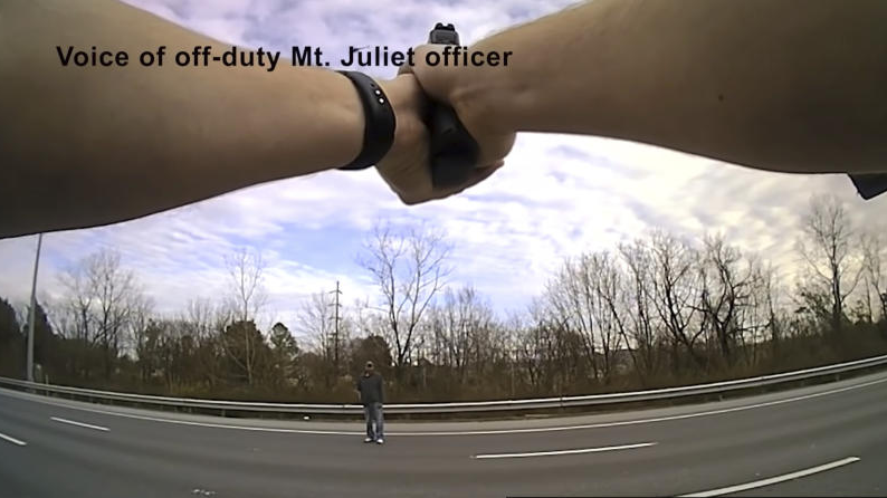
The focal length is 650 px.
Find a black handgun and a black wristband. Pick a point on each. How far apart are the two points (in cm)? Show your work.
Black handgun: pixel (449, 131), depth: about 52.7 cm
Black wristband: pixel (374, 121), depth: about 50.2 cm
Gap across the image: about 5.7 cm
Depth gap = 52.7 - 50.2 = 2.5 cm
Distance = sqrt(gap across the image^2 + depth gap^2) = sqrt(5.7^2 + 2.5^2) = 6.2 cm
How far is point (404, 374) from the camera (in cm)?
51.5
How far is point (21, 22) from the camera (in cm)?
32.6
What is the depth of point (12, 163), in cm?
33.7
